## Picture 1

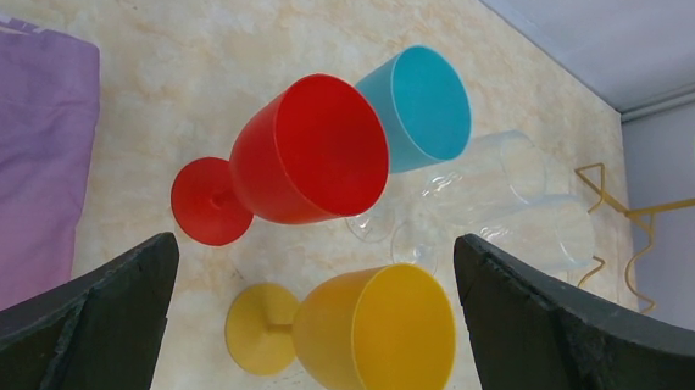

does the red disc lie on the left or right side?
Left
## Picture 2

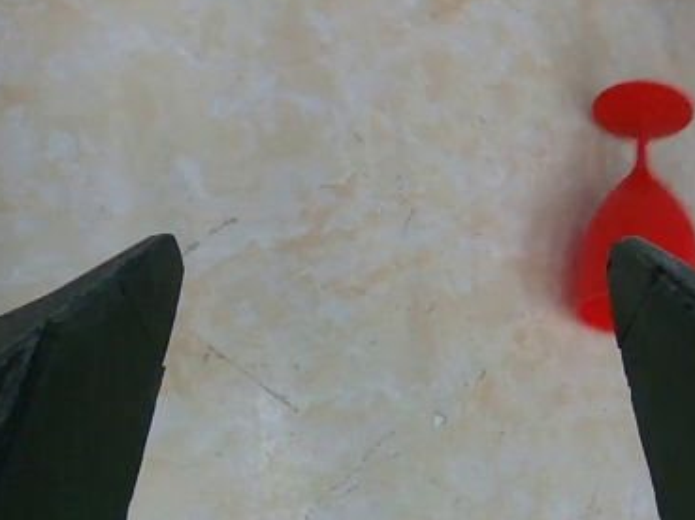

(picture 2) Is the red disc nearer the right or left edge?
Right
